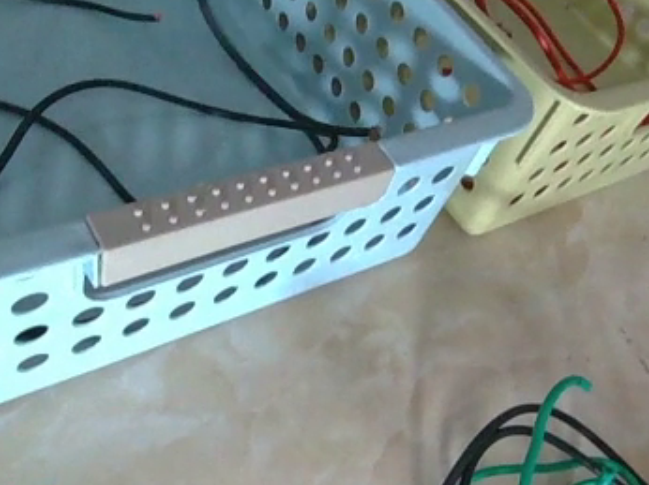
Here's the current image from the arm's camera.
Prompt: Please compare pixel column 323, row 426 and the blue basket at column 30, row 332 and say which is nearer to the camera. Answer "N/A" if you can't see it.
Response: the blue basket at column 30, row 332

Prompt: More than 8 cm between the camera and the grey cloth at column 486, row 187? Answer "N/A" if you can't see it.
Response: N/A

